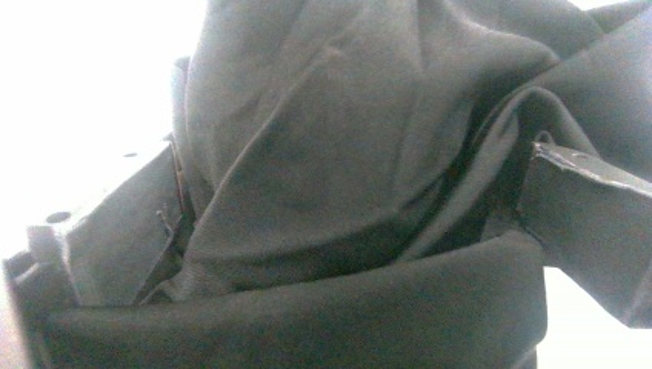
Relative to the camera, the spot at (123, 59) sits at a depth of 153 mm.
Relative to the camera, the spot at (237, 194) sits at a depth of 63 mm.
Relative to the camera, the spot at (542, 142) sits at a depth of 82 mm.
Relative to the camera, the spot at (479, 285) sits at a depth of 57 mm.
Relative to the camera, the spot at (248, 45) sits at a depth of 76 mm.
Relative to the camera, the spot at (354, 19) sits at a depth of 66 mm.
